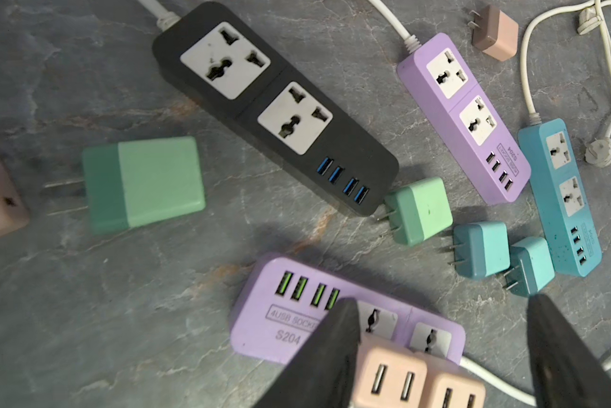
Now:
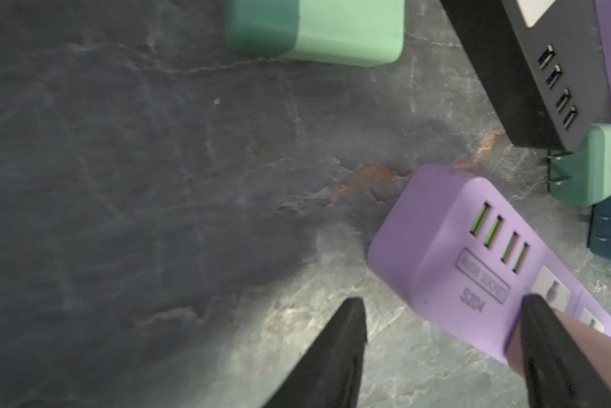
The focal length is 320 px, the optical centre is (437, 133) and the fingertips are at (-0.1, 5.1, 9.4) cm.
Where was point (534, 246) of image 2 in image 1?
[343, 289]
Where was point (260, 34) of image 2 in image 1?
[108, 227]
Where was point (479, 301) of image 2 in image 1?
[294, 336]
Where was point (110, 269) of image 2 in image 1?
[53, 367]
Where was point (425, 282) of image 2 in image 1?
[241, 333]
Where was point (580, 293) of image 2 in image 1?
[410, 312]
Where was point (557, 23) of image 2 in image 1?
[328, 141]
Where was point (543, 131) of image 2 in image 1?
[350, 207]
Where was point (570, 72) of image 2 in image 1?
[350, 166]
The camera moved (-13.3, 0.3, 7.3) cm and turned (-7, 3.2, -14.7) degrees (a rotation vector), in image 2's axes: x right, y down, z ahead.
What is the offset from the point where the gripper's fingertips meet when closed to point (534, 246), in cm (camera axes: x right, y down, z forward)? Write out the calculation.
In image 1: (343, 289)
Lens distortion: small
Without the rotation = (343, 289) rotated by (7, -3.2, 14.7) degrees = (297, 216)
Parallax in x = 297 - 534 = -237 px
Pixels from centre = 297 - 437 = -140 px
Depth = (focal length * move right - pixels from centre * move ahead) / parallax = (320 * (-13.3) - (-140) * 7.3) / (-237) = (-4256 - (-1022)) / (-237) = -3234 / (-237) = 13.6 cm
Right of the camera ~ 4.2 cm
Down from the camera ~ 4.5 cm
From the fingertips = (right, down, depth) - fingertips = (4.2, 4.5, 13.6) - (-0.1, 5.1, 9.4) = (4.3, -0.6, 4.2) cm
Between the fingers? no
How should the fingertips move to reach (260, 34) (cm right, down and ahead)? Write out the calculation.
In image 1: (108, 227)
Lens distortion: small
Without the rotation = (108, 227) rotated by (7, -3.2, 14.7) degrees = (65, 99)
Parallax in x = 65 - 260 = -195 px
Pixels from centre = 65 - 437 = -372 px
Depth = (focal length * move right - pixels from centre * move ahead) / parallax = (320 * (-13.3) - (-372) * 7.3) / (-195) = (-4256 - (-2715.6)) / (-195) = -1540.4 / (-195) = 7.9 cm
Right of the camera = (x - centre x) * depth / focal length = (260 - 437) * 7.9 / 320 = -4.4 cm
Down from the camera = (y - centre y) * depth / focal length = (34 - 133) * 7.9 / 320 = -2.4 cm
From the fingertips = (right, down, depth) - fingertips = (-4.4, -2.4, 7.9) - (-0.1, 5.1, 9.4) = (-4.3, -7.5, -1.5) cm
Between the fingers? no
